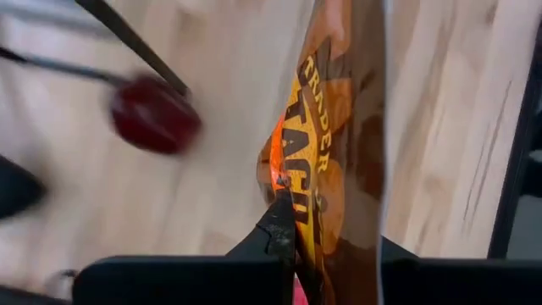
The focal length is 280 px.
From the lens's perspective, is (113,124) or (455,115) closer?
(113,124)

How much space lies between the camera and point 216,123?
0.30 m

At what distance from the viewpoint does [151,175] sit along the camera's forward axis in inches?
11.65

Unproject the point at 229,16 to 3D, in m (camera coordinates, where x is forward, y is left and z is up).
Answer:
(0.302, 0.048, 0.153)

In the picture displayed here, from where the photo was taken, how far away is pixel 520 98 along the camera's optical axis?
0.31 meters

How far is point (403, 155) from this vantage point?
305mm

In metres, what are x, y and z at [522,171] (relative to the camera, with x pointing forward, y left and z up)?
(0.308, -0.283, -0.019)

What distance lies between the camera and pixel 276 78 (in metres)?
0.30

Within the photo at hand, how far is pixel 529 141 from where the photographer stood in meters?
0.31

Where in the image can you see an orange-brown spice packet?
[334,161]

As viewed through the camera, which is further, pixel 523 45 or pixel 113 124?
pixel 523 45

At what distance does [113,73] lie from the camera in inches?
11.70

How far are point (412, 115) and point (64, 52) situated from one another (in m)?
0.39

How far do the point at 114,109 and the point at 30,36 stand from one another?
0.539ft

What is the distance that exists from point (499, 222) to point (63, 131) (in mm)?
494

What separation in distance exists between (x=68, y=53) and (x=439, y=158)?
0.43 metres

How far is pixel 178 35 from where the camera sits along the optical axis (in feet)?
0.98
